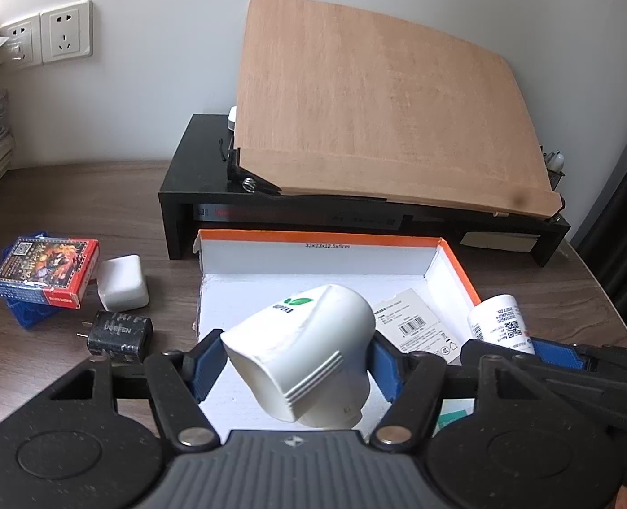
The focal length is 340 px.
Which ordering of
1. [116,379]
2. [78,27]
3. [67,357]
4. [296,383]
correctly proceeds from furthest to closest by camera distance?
[78,27] > [67,357] > [296,383] > [116,379]

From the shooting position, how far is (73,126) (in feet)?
1.226

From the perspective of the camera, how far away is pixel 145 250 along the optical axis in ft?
0.981

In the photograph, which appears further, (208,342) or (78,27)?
(78,27)

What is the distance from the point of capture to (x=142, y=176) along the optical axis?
396 millimetres

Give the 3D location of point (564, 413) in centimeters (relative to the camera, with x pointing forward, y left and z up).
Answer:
(5.6, -6.0, -3.7)

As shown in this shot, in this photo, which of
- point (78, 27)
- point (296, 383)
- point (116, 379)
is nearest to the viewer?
point (116, 379)

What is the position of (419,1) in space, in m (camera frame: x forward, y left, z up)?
(0.337, -0.146, 0.338)

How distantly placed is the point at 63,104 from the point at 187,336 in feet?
1.309

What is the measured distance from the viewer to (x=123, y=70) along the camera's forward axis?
0.343m

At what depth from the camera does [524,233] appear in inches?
15.10

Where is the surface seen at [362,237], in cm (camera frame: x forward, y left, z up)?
(29.1, -4.3, 1.5)

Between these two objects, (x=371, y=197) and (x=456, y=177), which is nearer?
(x=371, y=197)

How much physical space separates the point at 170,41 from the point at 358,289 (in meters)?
0.376

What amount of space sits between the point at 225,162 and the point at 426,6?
34.7cm

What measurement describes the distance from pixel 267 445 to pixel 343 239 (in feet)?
0.786

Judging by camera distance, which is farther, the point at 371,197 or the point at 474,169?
the point at 474,169

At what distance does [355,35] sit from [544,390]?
387mm

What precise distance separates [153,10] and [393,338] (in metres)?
0.452

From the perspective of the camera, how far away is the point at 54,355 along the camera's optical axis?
0.197m

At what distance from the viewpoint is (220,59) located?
0.364m

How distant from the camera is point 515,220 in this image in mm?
323

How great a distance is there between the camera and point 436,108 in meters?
0.325
